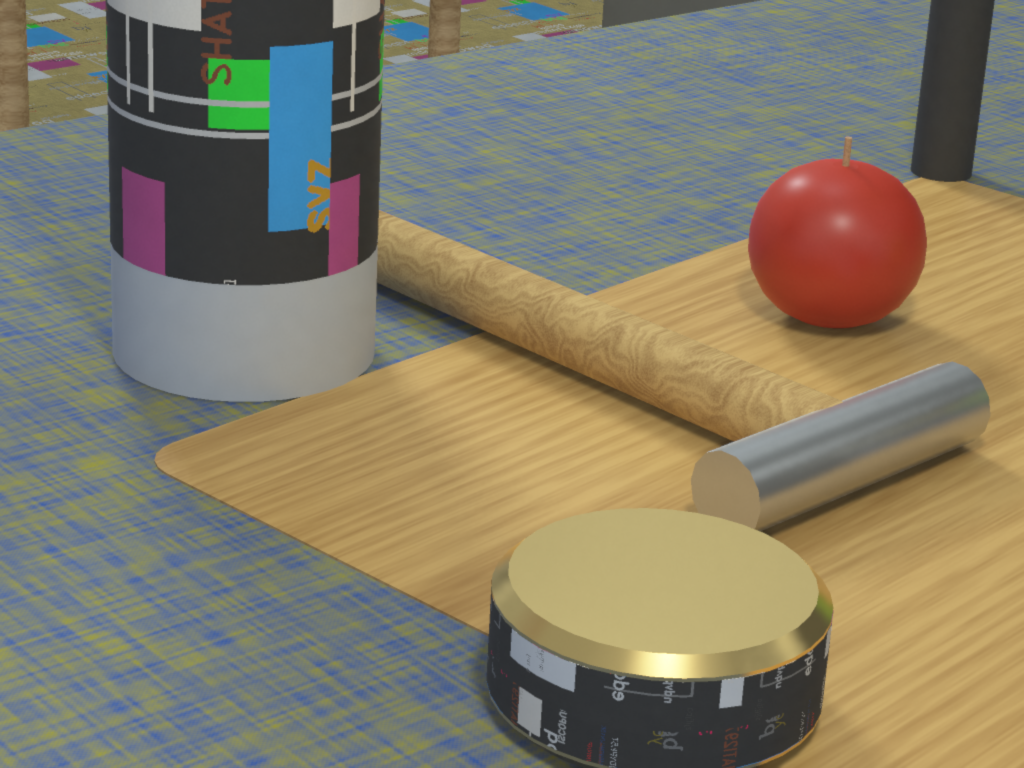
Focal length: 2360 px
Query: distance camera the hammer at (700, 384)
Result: ~73.9 cm
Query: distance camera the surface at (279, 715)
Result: ~58.4 cm
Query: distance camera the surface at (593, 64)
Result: ~115.3 cm
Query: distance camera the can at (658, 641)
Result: ~55.4 cm
